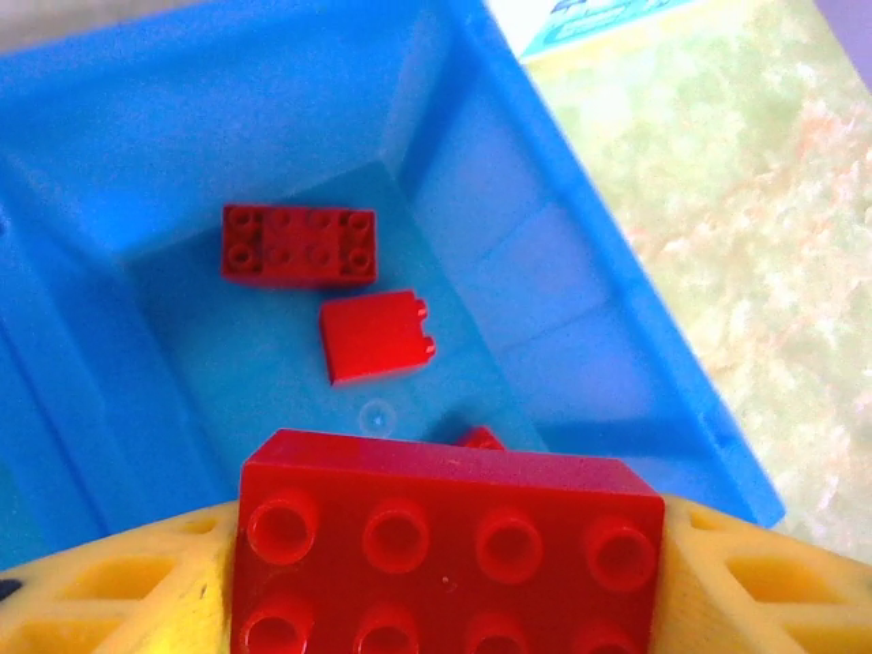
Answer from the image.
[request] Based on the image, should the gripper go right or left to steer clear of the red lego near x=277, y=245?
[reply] Right.
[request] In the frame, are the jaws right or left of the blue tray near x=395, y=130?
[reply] Right.
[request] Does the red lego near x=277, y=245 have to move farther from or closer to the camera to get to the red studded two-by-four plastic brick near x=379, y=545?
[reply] Closer.
